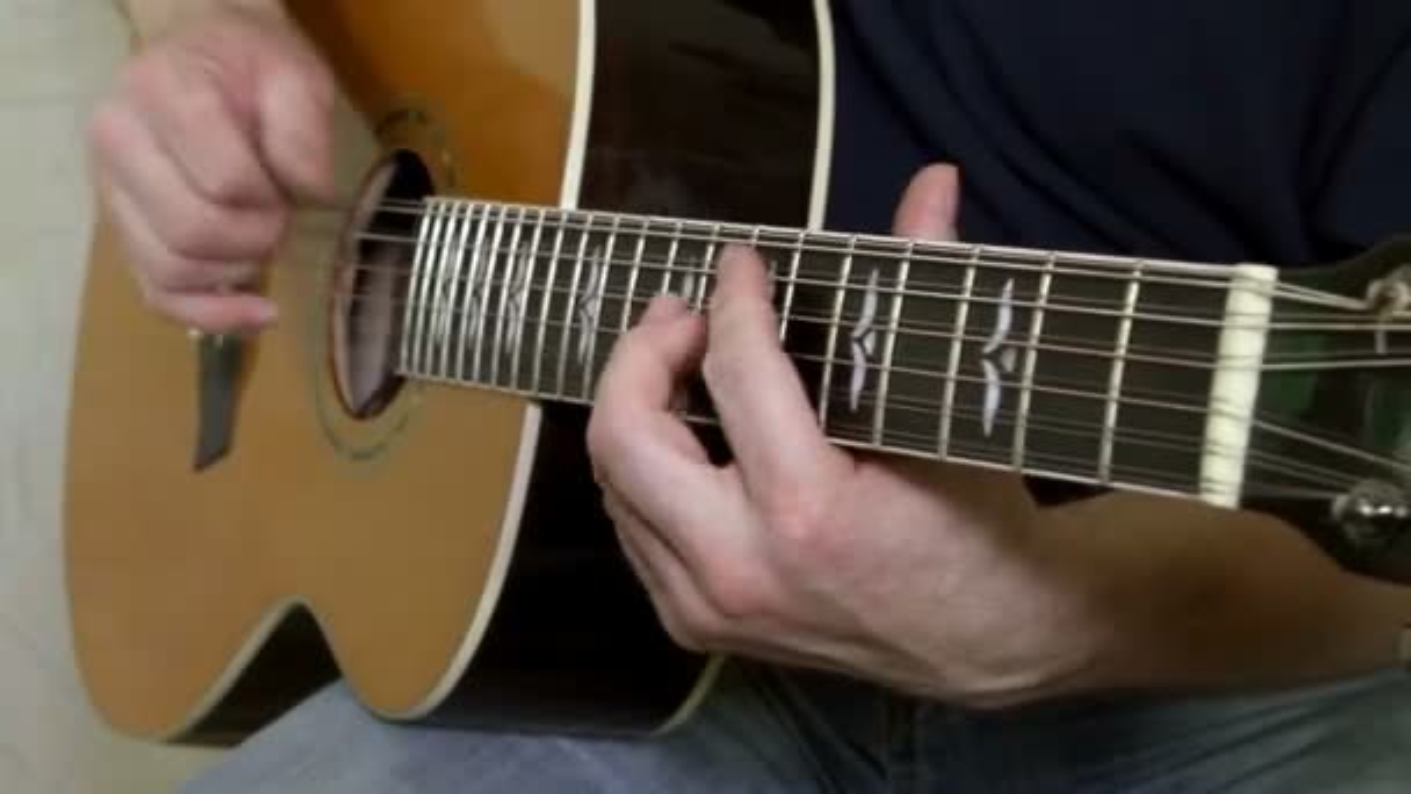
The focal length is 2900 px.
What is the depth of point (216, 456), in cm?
116.1
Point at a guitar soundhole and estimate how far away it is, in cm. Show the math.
Location: (374, 284)
Edge pixels: (353, 416), (398, 152)
Apparent size = sqrt((398 - 353)^2 + (416 - 152)^2) = 268 px
Actual size ≈ 10.0 cm
Distance from the camera = focal length * actual size / apparent size = 2900 * 10.0 / 268 = 108.2 cm
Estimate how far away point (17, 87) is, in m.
1.399
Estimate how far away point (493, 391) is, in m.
0.987
